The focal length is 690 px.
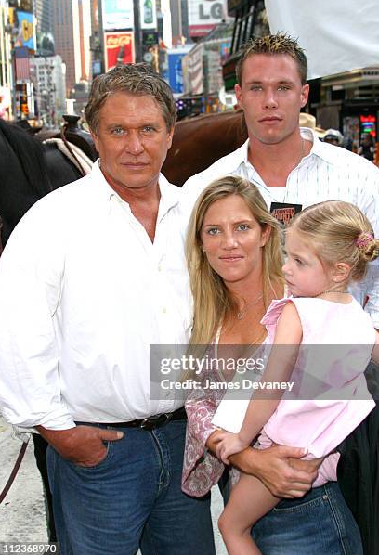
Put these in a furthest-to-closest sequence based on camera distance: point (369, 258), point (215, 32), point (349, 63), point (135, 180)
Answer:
point (215, 32) > point (349, 63) > point (135, 180) > point (369, 258)

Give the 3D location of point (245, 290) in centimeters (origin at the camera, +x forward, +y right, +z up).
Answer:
(237, 19, -4)

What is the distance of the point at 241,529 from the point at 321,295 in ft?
2.49

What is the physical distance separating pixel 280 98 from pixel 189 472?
172 cm

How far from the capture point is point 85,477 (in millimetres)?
2320

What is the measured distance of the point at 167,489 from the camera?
8.04ft

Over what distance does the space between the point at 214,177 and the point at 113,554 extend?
164 centimetres

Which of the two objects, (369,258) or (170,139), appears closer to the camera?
(369,258)

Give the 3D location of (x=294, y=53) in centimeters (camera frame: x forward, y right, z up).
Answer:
(315, 48, 103)

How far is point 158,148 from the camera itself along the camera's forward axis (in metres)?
2.37

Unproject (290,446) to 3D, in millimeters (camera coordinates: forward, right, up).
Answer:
(2000, 293, -493)

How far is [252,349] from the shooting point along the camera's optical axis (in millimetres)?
2258

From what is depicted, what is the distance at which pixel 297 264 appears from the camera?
6.80 ft

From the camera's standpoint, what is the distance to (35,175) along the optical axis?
3937mm

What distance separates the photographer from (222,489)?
243cm

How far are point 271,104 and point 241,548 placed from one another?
1887 mm

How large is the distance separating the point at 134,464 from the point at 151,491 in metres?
0.13

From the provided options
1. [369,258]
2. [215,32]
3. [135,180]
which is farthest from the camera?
[215,32]

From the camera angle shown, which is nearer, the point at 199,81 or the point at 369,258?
the point at 369,258

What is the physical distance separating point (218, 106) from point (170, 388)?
178 feet

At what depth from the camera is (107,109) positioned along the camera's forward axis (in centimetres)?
231

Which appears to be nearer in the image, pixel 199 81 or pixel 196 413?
pixel 196 413

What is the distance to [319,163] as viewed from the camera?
10.4 feet
